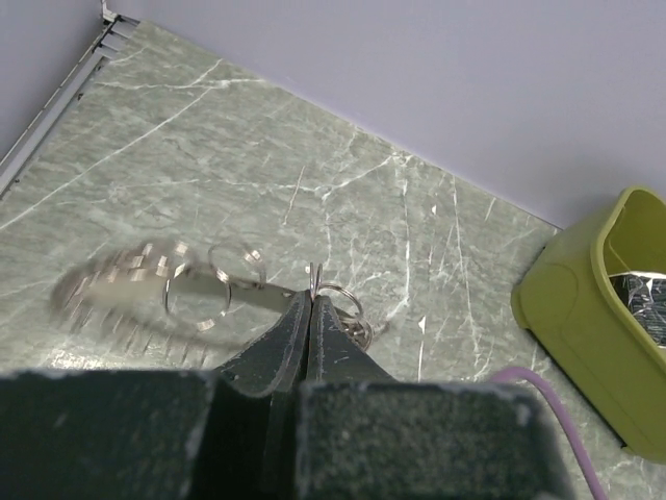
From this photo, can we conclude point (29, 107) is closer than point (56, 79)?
Yes

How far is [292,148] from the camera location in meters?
0.584

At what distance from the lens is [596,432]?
615mm

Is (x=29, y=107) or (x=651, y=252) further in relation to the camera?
(x=651, y=252)

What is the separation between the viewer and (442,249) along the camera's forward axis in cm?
62.9

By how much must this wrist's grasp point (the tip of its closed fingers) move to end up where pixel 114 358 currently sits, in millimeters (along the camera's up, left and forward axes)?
(-86, 205, 244)

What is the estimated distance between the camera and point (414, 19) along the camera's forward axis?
0.498 meters

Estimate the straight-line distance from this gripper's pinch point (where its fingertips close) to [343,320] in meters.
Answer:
0.368

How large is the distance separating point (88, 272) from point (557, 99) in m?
0.616

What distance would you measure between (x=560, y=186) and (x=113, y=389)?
0.785 meters

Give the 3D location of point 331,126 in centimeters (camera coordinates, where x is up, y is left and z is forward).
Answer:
(19.5, 0.0, 63.2)

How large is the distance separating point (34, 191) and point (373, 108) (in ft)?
1.496

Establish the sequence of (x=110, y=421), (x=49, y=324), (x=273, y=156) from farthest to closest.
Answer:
(x=273, y=156)
(x=49, y=324)
(x=110, y=421)

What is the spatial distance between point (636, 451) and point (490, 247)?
368 mm

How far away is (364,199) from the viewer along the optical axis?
603 millimetres

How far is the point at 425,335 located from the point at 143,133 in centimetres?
44.6

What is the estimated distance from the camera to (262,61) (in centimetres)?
59.4

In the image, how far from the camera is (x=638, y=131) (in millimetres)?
565

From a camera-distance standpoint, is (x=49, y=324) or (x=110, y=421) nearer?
(x=110, y=421)

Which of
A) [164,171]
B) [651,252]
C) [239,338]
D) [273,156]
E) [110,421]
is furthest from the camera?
[651,252]

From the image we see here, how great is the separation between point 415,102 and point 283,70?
20.2 centimetres

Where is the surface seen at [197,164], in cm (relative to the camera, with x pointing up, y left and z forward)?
(11.1, 16.9, 51.2)

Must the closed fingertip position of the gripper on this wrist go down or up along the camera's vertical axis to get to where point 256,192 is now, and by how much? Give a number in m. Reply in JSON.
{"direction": "up", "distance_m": 0.096}

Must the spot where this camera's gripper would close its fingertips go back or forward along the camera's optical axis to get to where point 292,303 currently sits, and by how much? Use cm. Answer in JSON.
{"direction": "back", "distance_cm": 2.0}

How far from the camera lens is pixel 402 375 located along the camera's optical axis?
0.516 metres

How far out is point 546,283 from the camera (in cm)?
57.8

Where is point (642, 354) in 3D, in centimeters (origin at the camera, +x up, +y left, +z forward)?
(-12.5, -38.1, 49.4)
